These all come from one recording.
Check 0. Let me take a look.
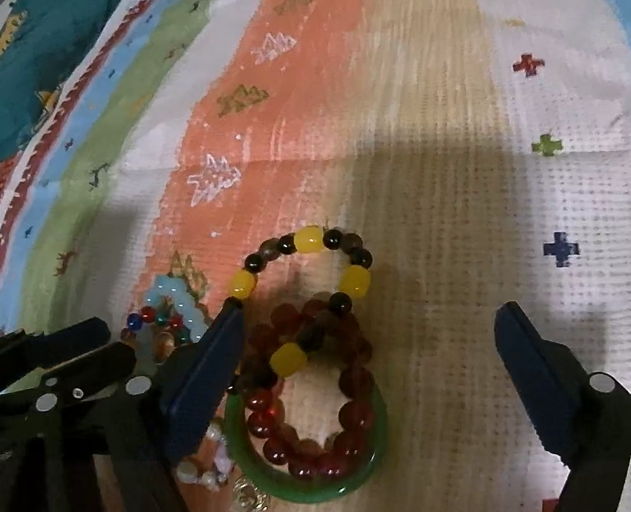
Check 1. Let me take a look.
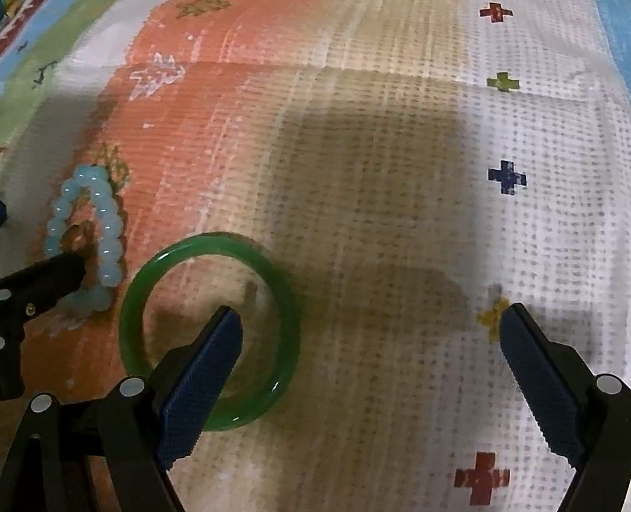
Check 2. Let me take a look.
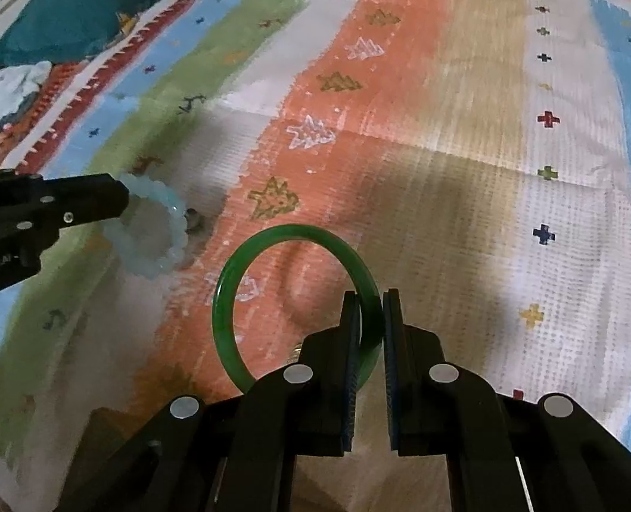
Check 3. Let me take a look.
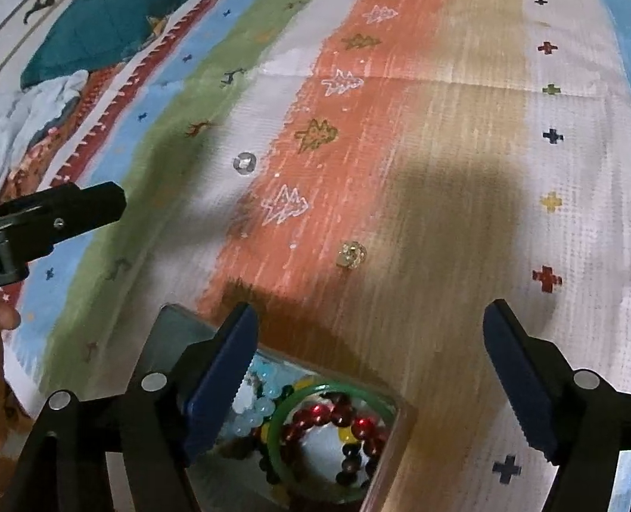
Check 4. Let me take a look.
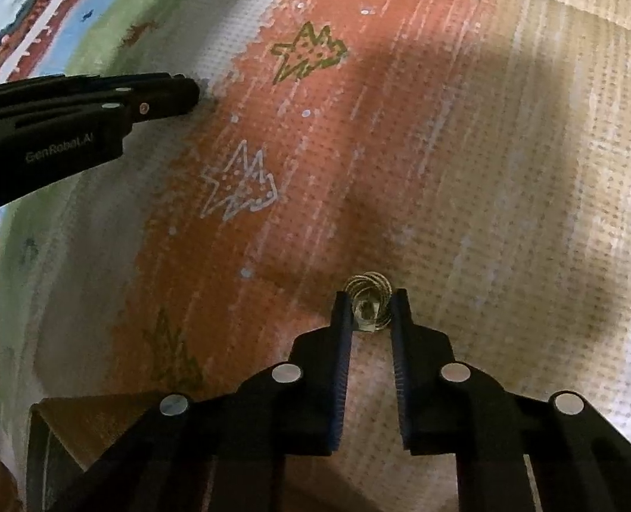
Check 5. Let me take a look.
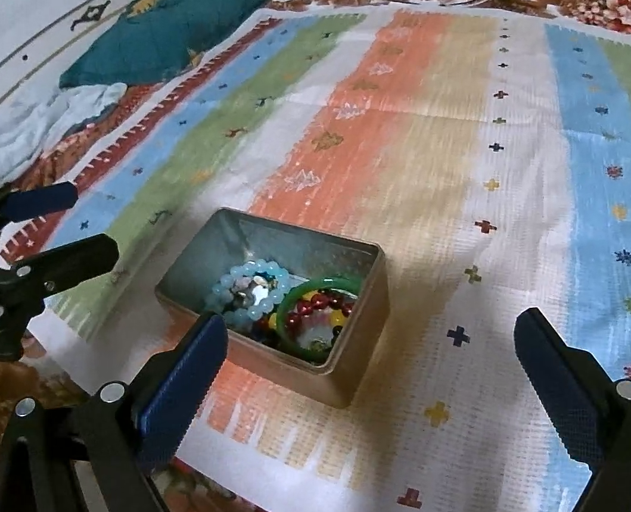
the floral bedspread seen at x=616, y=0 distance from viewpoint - 48.7 cm
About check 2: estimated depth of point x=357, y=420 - 18.8 cm
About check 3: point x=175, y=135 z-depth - 36.6 cm
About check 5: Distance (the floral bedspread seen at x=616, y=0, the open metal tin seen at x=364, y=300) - 96.9 cm
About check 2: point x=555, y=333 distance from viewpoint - 18.1 cm
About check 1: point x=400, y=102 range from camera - 14.8 cm
